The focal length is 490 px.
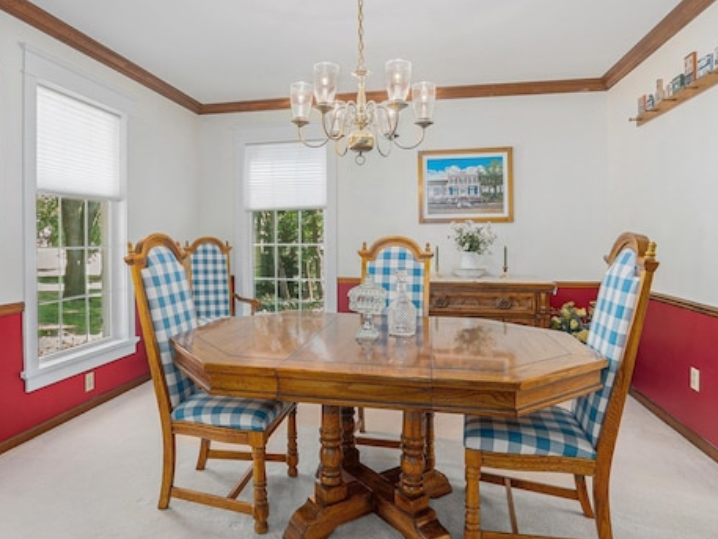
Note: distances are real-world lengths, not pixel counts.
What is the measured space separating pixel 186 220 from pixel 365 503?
3294mm

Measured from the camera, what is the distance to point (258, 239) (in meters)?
4.87

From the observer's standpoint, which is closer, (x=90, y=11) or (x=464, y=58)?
(x=90, y=11)

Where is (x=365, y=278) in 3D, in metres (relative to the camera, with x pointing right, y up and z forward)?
(0.03, -0.05, 3.09)

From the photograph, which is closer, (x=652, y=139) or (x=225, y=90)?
(x=652, y=139)

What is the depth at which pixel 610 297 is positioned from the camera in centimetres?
204

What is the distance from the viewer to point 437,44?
340 cm

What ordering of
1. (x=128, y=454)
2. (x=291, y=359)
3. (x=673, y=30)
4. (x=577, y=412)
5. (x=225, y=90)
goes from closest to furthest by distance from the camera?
(x=291, y=359), (x=577, y=412), (x=128, y=454), (x=673, y=30), (x=225, y=90)

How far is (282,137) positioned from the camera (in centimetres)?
465

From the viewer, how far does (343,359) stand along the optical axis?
1785mm

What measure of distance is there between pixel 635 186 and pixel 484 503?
270cm

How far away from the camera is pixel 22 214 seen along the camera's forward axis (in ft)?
8.93

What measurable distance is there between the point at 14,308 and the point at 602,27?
399 centimetres

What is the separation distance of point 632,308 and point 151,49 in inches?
131

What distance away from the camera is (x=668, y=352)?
3371 mm

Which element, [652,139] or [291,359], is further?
[652,139]

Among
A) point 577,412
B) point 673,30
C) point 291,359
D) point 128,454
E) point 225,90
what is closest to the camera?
point 291,359

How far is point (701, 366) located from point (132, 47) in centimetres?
410

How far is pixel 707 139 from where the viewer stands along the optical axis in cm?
287

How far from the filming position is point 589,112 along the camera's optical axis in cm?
435

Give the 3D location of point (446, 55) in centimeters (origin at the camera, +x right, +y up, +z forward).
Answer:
(64, 158, 362)

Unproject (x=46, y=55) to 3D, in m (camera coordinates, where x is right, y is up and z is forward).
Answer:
(-1.91, 1.30, 2.81)

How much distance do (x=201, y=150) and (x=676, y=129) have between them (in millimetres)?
3920
